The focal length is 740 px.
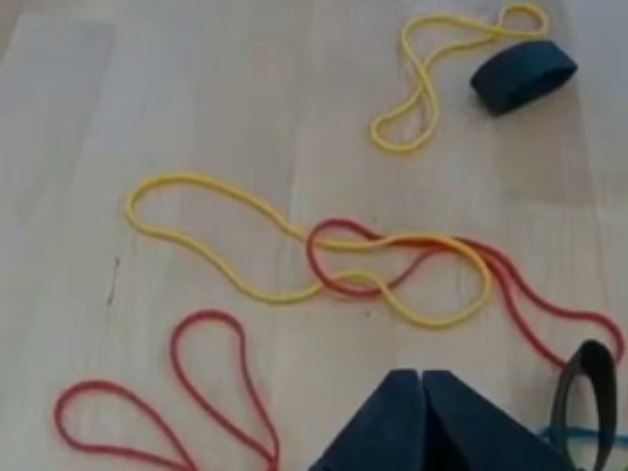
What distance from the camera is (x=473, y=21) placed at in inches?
15.72

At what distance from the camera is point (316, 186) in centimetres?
33.0

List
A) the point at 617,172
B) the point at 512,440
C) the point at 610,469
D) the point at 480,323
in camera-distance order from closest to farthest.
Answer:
the point at 512,440 < the point at 610,469 < the point at 480,323 < the point at 617,172

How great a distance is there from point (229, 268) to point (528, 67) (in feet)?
0.583

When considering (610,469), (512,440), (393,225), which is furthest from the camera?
(393,225)

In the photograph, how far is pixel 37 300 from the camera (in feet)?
0.931

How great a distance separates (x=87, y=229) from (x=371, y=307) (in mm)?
120

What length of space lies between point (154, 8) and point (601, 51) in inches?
9.34

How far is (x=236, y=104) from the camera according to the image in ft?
1.149

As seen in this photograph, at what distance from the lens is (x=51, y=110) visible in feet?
1.099

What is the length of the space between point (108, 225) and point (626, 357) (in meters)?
0.221

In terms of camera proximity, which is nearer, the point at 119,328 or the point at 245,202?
the point at 119,328

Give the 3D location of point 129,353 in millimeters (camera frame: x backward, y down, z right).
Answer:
(-277, 44, -69)

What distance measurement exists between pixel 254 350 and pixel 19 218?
11.1 centimetres

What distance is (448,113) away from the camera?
0.364m

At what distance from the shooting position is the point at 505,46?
395 millimetres

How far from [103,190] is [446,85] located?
175 mm

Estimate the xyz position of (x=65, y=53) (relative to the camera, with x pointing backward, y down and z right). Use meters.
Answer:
(-0.355, -0.085, -0.117)

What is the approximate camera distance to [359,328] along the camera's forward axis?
0.294 m

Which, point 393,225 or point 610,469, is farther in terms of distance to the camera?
point 393,225

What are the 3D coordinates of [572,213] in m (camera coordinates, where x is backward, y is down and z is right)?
(-0.339, -0.010, 0.119)

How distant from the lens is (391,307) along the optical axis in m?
0.301

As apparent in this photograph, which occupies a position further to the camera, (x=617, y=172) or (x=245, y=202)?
(x=617, y=172)
